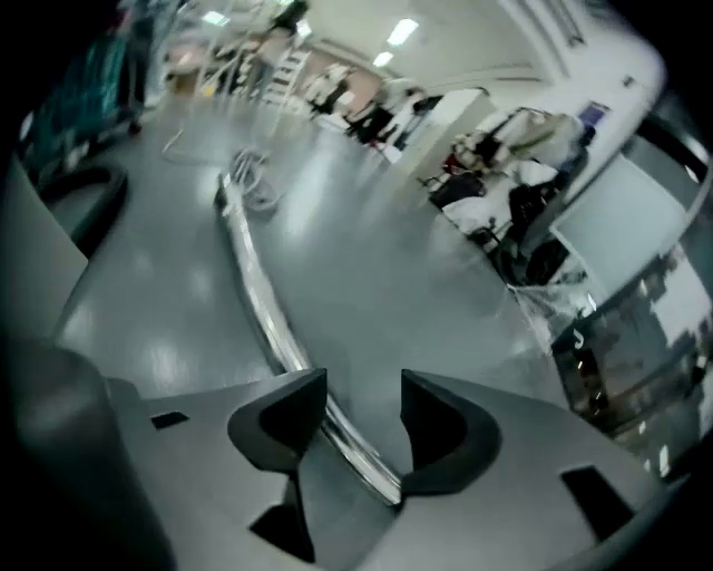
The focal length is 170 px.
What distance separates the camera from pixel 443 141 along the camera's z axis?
5.174ft

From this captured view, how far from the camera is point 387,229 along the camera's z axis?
343 millimetres

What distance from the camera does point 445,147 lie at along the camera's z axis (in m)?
1.633

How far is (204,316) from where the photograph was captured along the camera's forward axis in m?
0.120

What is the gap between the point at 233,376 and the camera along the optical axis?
0.362 feet

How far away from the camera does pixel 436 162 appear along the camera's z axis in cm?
179.8

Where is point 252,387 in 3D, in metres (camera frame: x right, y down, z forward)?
(-0.046, 0.042, 0.058)

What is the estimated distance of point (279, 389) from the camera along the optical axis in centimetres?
6.2

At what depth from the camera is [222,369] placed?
107 mm

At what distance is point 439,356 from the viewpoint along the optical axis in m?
0.213

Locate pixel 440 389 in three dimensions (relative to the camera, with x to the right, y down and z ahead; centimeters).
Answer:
(3.3, 4.2, 6.0)

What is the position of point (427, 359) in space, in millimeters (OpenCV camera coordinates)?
(86, 91, 201)
